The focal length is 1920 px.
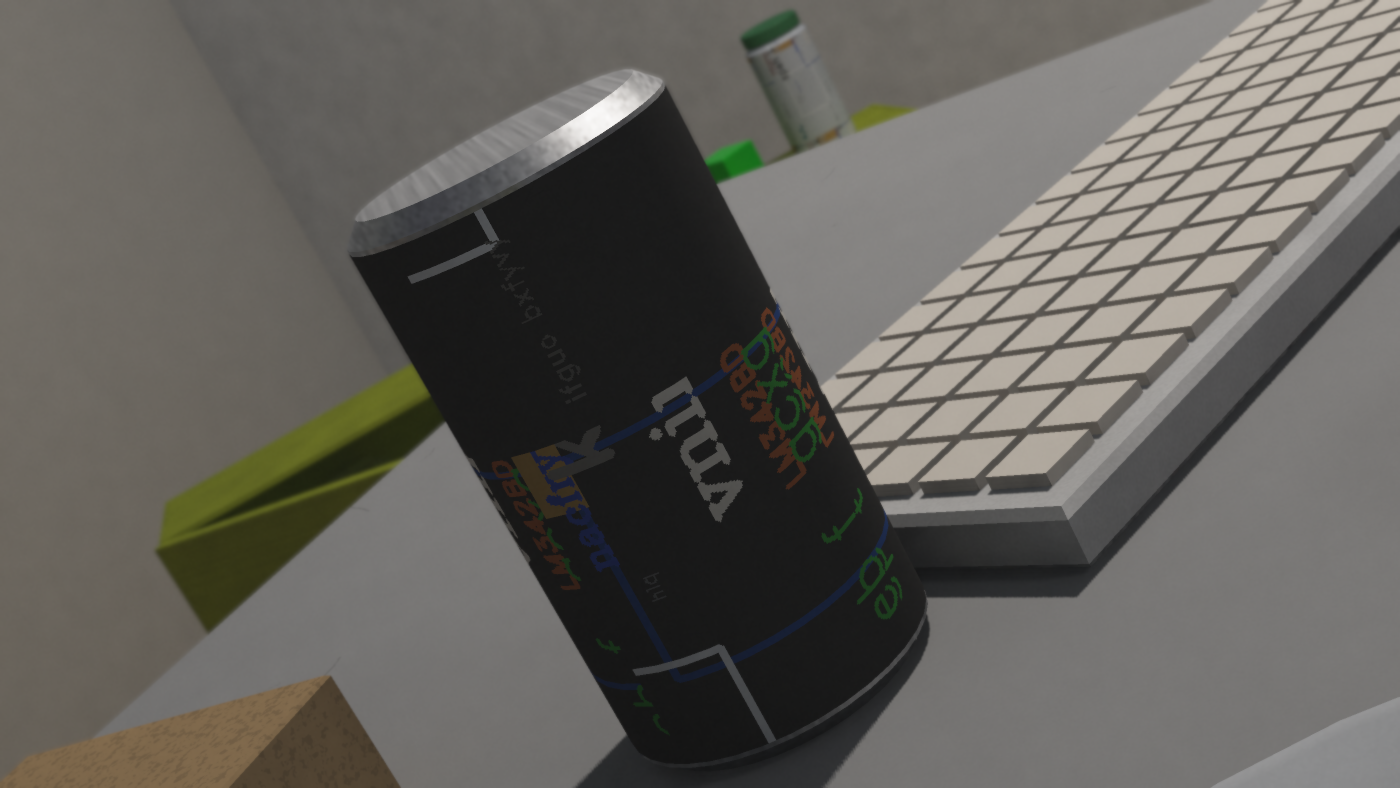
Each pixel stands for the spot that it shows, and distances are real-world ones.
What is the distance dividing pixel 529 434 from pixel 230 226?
3.649 meters

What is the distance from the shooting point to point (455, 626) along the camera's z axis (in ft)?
1.677

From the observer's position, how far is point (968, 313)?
48.3cm

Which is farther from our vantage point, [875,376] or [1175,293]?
[875,376]

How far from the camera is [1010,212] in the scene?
612mm

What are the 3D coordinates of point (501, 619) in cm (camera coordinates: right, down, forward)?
(-5.2, 5.9, 49.9)

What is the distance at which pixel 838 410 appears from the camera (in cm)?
46.9

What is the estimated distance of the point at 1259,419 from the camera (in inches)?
15.33

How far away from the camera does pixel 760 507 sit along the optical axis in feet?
1.129

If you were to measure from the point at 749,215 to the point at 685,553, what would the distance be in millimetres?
463

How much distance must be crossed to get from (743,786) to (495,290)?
10.3cm

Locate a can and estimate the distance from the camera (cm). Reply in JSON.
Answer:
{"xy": [645, 423], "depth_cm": 33.5}

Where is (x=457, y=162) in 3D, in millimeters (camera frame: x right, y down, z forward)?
(-45, -43, 354)

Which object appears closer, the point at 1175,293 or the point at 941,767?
the point at 941,767

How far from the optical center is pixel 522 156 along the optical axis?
325 mm

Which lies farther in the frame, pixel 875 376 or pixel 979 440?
pixel 875 376

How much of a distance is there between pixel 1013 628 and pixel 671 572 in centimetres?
6.7

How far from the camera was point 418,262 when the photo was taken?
33.1 centimetres
